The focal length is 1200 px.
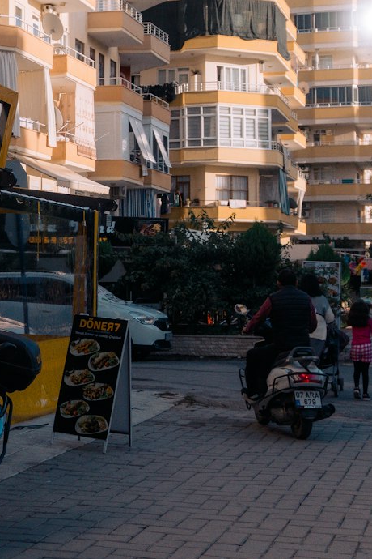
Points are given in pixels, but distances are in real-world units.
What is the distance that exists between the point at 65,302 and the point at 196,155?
44.3 metres

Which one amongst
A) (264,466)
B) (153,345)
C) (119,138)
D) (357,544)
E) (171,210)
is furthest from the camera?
(171,210)

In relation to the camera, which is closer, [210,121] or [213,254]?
[213,254]

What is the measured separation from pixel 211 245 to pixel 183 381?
8702 millimetres

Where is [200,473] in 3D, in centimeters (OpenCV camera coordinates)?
(12, 166, 1060)

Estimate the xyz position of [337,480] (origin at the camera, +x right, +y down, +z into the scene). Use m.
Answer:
(1.27, 1.67, 10.44)

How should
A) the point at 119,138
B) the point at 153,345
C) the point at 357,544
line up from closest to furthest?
the point at 357,544 < the point at 153,345 < the point at 119,138

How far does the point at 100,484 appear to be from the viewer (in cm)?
998

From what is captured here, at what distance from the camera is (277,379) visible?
42.6 feet

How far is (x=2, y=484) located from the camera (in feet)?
32.2

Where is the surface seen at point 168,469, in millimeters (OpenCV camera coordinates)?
(-160, 1659, 10785)

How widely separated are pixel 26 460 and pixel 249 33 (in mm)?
51850

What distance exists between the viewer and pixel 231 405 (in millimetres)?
16339

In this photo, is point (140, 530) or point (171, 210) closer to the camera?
point (140, 530)

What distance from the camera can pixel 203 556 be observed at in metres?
7.56

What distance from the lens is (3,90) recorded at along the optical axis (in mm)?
12840

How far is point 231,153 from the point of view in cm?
5870

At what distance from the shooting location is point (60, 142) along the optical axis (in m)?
37.9

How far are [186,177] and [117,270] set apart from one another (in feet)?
102

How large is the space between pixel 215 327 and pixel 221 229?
301 centimetres

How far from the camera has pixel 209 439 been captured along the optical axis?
503 inches

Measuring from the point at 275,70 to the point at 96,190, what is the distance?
2846cm

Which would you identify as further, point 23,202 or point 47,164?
point 47,164
